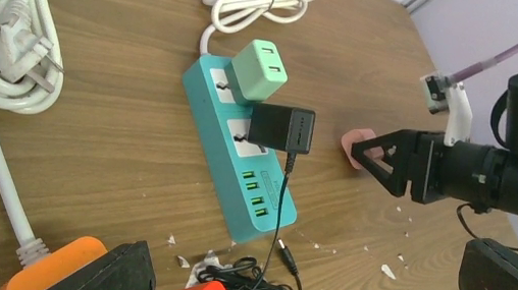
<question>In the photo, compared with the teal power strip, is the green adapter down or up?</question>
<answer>up</answer>
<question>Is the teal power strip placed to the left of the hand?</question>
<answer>yep</answer>
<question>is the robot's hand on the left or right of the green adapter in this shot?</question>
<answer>right</answer>
